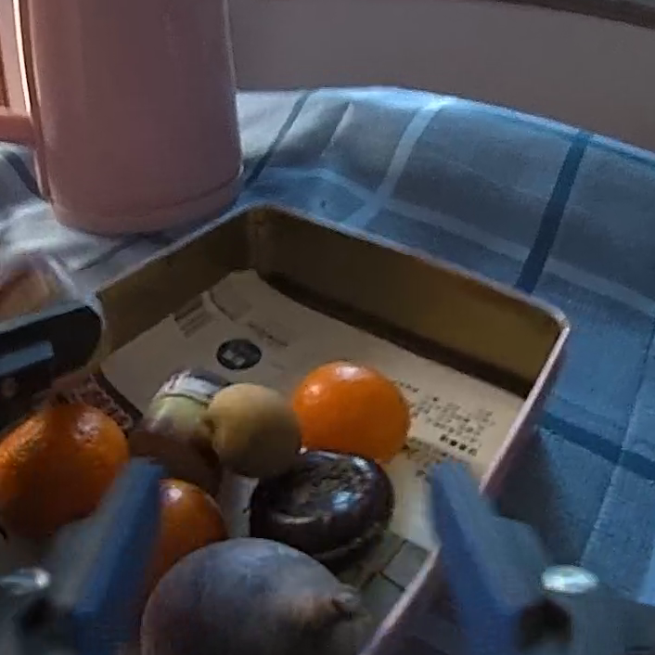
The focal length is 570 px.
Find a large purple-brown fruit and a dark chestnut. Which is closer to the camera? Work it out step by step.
Large purple-brown fruit: at (253, 626), depth ≈ 10.3 cm
Dark chestnut: at (326, 505), depth ≈ 14.9 cm
Comparison: 10.3 < 14.9
Closer to the camera: large purple-brown fruit
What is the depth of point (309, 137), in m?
0.392
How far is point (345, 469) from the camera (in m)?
0.158
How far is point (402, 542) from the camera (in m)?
0.166
